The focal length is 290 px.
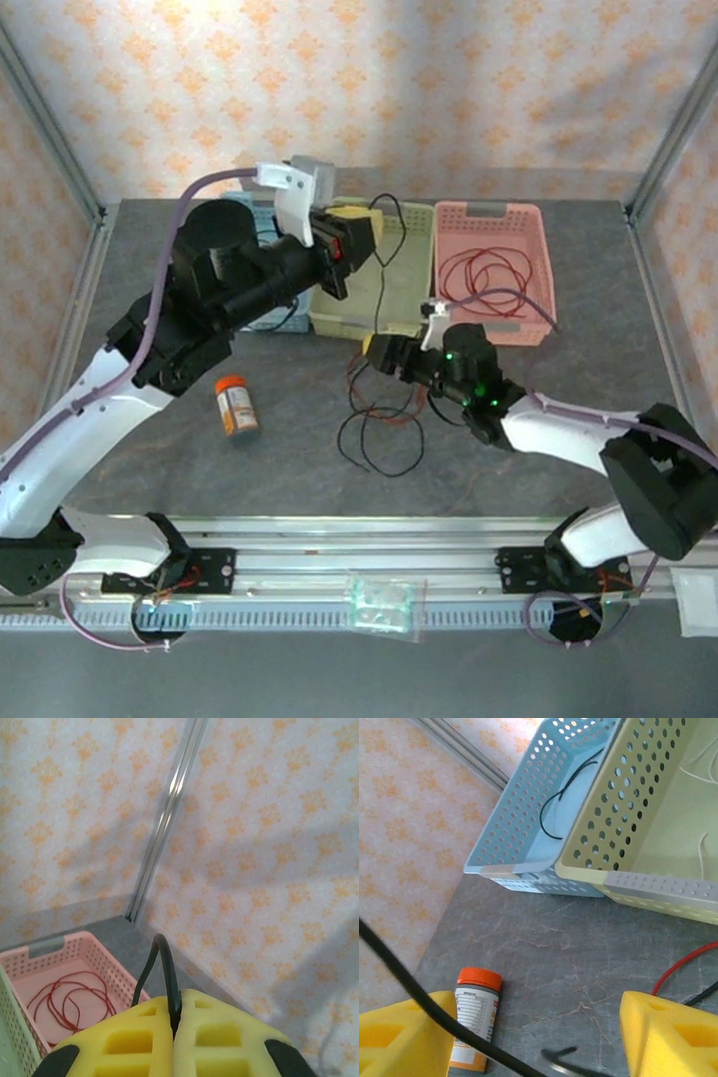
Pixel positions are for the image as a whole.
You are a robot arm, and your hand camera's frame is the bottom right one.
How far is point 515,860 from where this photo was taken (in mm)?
454

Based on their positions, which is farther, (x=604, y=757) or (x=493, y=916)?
(x=493, y=916)

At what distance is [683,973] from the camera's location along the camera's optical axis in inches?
8.40

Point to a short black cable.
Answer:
[557,800]

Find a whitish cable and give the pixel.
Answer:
(710, 767)

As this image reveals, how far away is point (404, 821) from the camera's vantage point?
65.3 cm

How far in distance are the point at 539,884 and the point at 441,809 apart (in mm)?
475

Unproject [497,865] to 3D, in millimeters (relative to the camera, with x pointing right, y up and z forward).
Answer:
(-46, 36, 328)

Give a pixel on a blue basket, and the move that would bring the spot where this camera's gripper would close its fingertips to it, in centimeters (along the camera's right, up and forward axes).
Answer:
(512, 823), offset (-4.0, 14.9, 35.7)

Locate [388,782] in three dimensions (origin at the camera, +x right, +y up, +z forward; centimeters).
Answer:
(-32.8, 25.1, 63.1)

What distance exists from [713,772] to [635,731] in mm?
84

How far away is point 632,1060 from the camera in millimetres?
83

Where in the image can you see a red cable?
[692,956]

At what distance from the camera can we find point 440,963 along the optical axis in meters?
0.526

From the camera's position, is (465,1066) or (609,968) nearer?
(609,968)

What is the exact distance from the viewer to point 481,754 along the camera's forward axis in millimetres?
727

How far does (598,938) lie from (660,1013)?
0.215 metres

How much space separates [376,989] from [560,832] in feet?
1.706

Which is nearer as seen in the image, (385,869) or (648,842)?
(648,842)

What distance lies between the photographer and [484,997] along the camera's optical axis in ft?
1.068

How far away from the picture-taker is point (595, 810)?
0.869 feet

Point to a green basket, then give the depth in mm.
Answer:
(632,815), 285 mm
